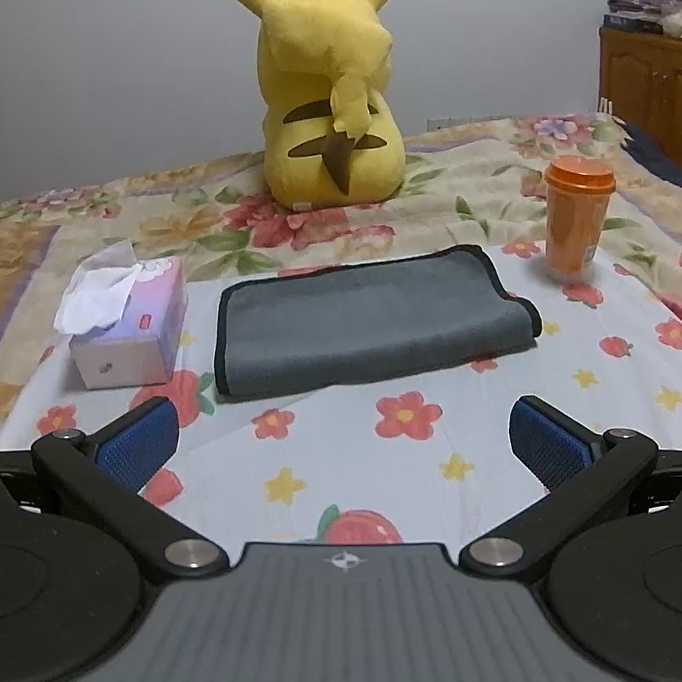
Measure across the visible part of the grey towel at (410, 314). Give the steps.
Real span ≈ 31.0 cm
Endpoints: (215, 347), (518, 297)
Apparent span = √((518 - 215)² + (347 - 297)²) = 307 px
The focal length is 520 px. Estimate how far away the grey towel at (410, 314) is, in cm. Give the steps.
Distance from the camera = focal length × real span / apparent span = 520 × 31.0 / 307 = 52.5 cm
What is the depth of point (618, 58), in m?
1.71
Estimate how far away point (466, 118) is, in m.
1.90
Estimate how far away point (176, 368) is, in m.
0.48
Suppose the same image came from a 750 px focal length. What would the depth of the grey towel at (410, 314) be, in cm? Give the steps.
Distance from the camera = focal length × real span / apparent span = 750 × 31.0 / 307 = 75.7 cm
